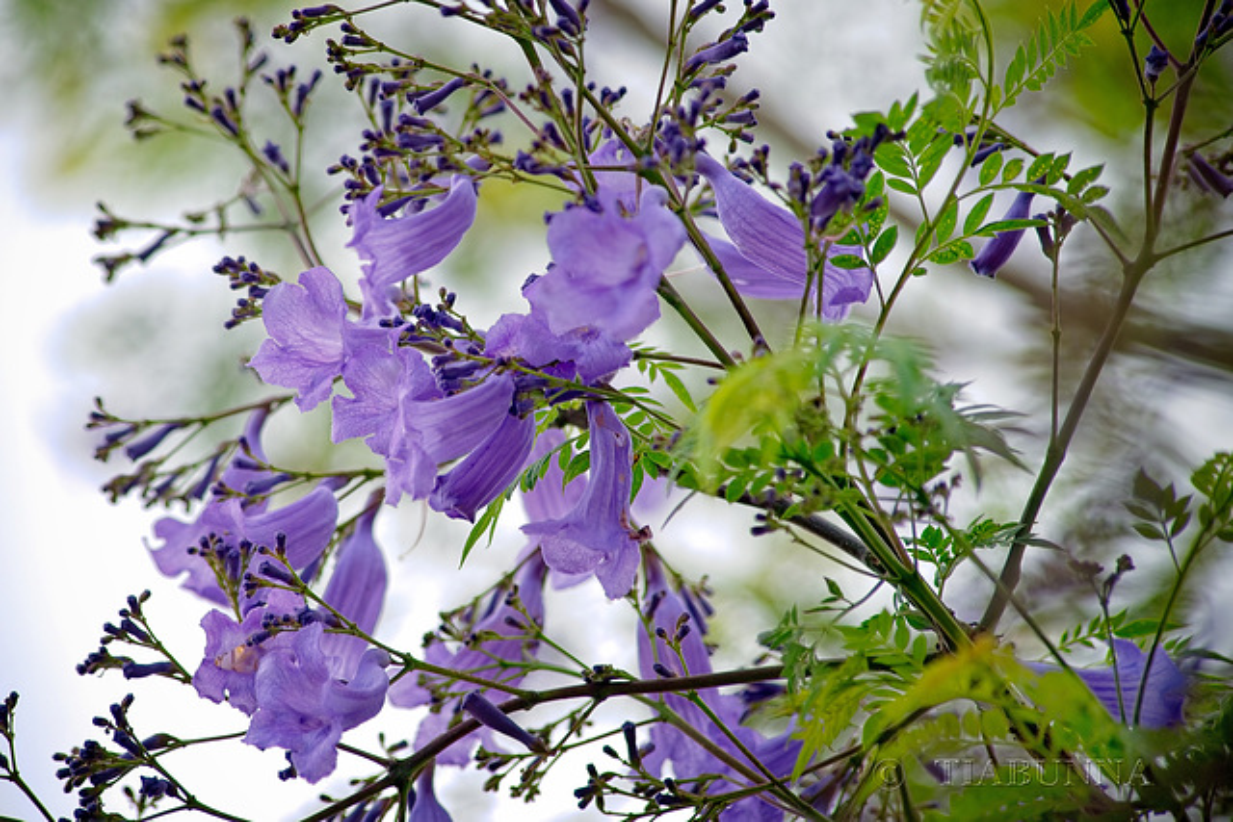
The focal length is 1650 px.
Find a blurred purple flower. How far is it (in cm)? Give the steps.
Position in the image: (775, 247)
Endpoints: (696, 164), (848, 308)
Apparent size = sqrt((848 - 696)^2 + (308 - 164)^2) = 209 px
Real size: about 4.8 cm
Distance from the camera = focal length * real size / apparent size = 1650 * 4.8 / 209 = 37.9 cm
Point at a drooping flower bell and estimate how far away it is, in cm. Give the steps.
Position in the image: (598, 513)
Endpoints: (603, 591), (609, 407)
Apparent size = sqrt((609 - 603)^2 + (591 - 407)^2) = 184 px
Real size: about 4.1 cm
Distance from the camera = focal length * real size / apparent size = 1650 * 4.1 / 184 = 36.8 cm
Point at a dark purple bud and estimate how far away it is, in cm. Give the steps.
Position in the image: (499, 722)
Endpoints: (463, 697), (546, 751)
Apparent size = sqrt((546 - 463)^2 + (751 - 697)^2) = 99 px
Real size: about 2.2 cm
Distance from the camera = focal length * real size / apparent size = 1650 * 2.2 / 99 = 36.7 cm
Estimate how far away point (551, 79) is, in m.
0.347
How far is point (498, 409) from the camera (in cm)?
36.3
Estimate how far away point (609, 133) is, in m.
0.396
